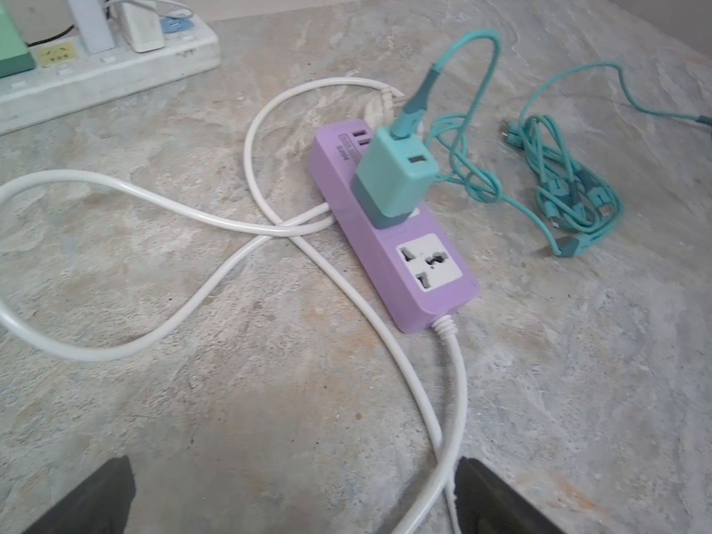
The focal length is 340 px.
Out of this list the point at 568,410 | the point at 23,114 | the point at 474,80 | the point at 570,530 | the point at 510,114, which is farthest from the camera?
the point at 474,80

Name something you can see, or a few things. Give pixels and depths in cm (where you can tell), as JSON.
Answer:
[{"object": "socket", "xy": [428, 262], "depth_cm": 23.4}, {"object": "white cord", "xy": [443, 462]}, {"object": "teal charger", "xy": [393, 177], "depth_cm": 20.7}]

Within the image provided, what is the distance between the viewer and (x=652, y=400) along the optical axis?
0.831 feet

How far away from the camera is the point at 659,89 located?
1.578ft

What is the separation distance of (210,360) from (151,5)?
319 mm

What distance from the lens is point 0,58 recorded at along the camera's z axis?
0.257 metres

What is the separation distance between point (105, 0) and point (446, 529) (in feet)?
1.604

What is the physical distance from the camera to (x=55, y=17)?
370 millimetres

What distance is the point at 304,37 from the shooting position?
0.441 meters

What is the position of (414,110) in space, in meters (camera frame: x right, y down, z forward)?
(0.029, -0.078, 0.195)

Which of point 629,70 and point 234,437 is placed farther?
point 629,70

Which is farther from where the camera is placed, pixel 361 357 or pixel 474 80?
pixel 474 80

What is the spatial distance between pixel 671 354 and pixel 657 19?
59.6 cm

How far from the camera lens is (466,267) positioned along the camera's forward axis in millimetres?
242

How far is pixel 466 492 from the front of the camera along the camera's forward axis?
0.089m

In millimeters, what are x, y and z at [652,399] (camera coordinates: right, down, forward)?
(183, 79, 254)

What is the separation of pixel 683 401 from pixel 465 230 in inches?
6.54

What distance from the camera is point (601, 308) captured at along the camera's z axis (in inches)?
11.28
